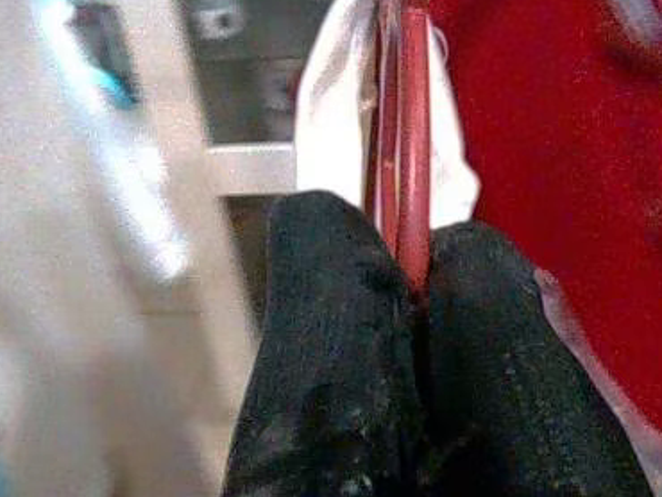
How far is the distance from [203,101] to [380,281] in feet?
2.404

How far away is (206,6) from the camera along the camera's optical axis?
731 millimetres

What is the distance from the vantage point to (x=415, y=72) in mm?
112

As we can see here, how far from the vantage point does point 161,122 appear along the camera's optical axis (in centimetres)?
78.2

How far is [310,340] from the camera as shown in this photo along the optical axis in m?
0.066

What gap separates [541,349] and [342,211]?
0.099ft

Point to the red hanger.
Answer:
(407, 95)

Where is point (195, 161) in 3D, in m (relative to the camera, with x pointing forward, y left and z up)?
(0.801, 0.149, 0.096)

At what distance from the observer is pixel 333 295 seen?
0.233 feet

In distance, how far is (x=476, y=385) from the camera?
0.214 feet

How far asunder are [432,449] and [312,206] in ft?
0.111

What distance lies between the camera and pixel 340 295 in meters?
0.071

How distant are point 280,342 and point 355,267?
0.041 feet

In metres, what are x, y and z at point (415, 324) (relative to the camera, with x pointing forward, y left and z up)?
(0.080, -0.009, -0.008)

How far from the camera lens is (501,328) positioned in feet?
0.226
